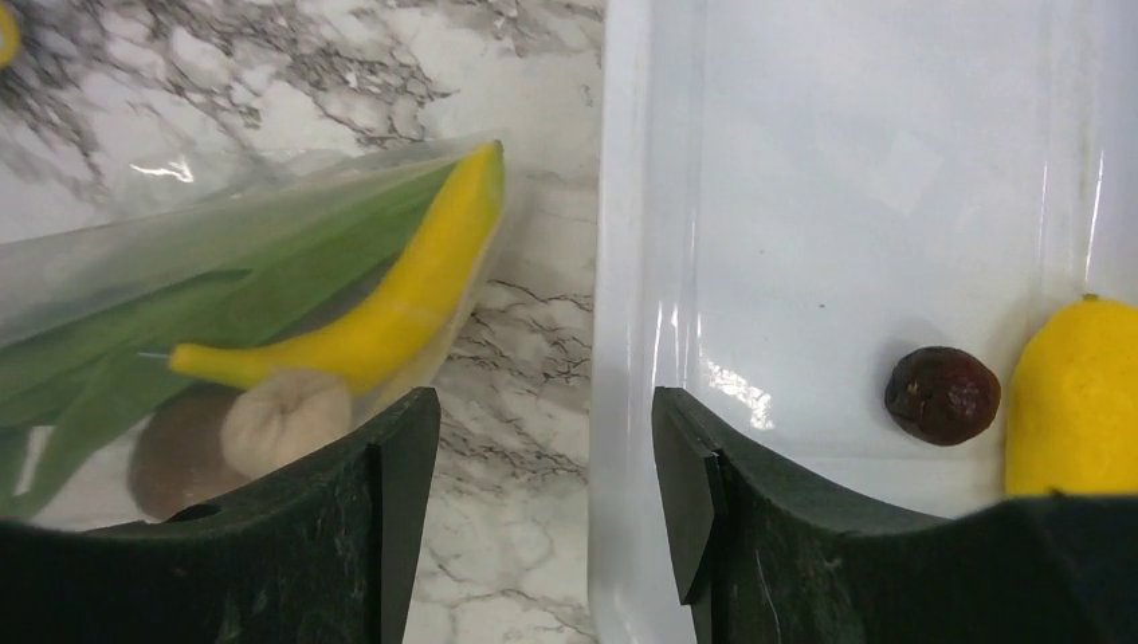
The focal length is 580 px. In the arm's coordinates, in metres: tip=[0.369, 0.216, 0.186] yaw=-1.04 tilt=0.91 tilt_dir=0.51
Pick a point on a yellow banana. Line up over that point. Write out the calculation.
Yellow banana: at (373, 341)
Where the gripper would land: (550, 371)
Gap right in the picture: about -0.076 m
Gap up in the picture: about 0.017 m
Picture right, in the arm's axes = (cos(yaw), sin(yaw)) = (cos(-1.04), sin(-1.04)) = (0.506, -0.862)
Picture up, in the arm's axes = (-sin(yaw), cos(yaw)) = (0.862, 0.506)
Move = gap right * picture right + gap up * picture up = -0.076 * (0.506, -0.862) + 0.017 * (0.862, 0.506) = (-0.024, 0.074) m
Goal = tip + move = (0.369, 0.216) + (-0.024, 0.074) = (0.345, 0.290) m
Distance to move = sqrt((-0.024)^2 + 0.074^2) = 0.078 m
Lined up before the move (within 0.02 m)? 0.078 >= 0.02, so no
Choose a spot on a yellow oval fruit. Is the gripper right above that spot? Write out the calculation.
Yellow oval fruit: at (1072, 403)
Where the gripper would land: (550, 371)
Gap right in the picture: about 0.254 m
Gap up in the picture: about -0.016 m
Picture right, in the arm's axes = (cos(yaw), sin(yaw)) = (cos(-1.04), sin(-1.04)) = (0.506, -0.862)
Picture up, in the arm's axes = (-sin(yaw), cos(yaw)) = (0.862, 0.506)
Move = gap right * picture right + gap up * picture up = 0.254 * (0.506, -0.862) + (-0.016) * (0.862, 0.506) = (0.115, -0.227) m
Goal = tip + move = (0.369, 0.216) + (0.115, -0.227) = (0.484, -0.011) m
Distance to move = sqrt(0.115^2 + (-0.227)^2) = 0.254 m
Lined up (within 0.02 m)? 0.254 >= 0.02, so no
